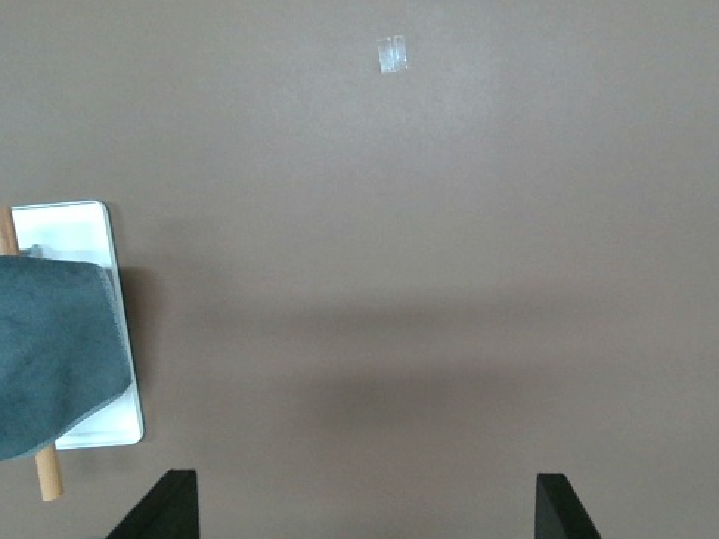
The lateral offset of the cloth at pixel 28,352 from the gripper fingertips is 28.6 centimetres left.
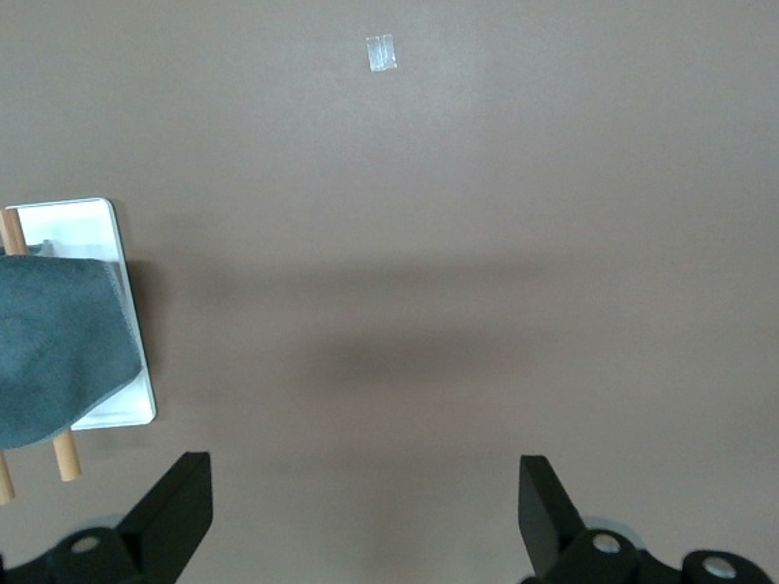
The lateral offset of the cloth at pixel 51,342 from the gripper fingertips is 28.2 centimetres left.
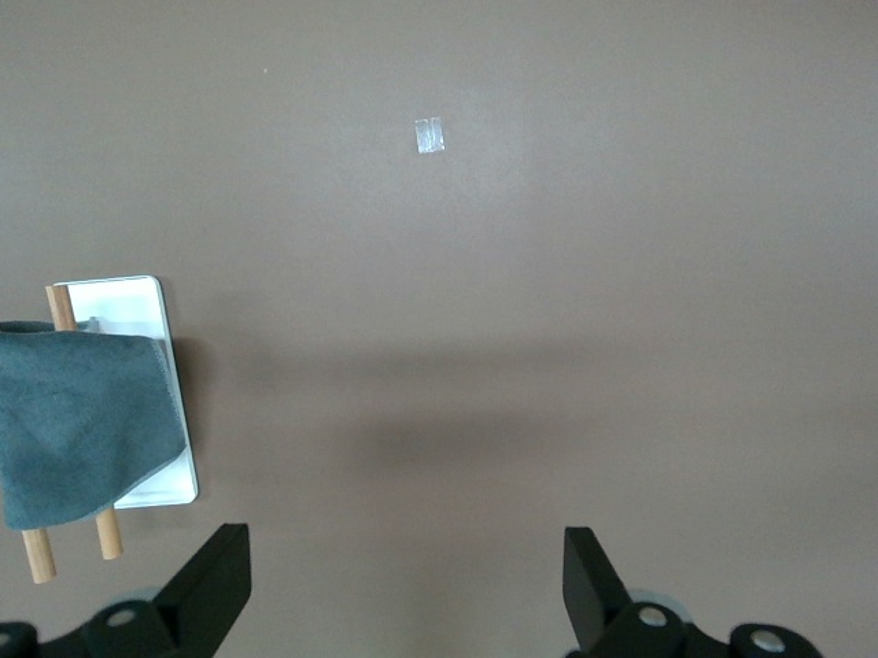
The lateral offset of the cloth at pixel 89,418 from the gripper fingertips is 28.3 centimetres left.
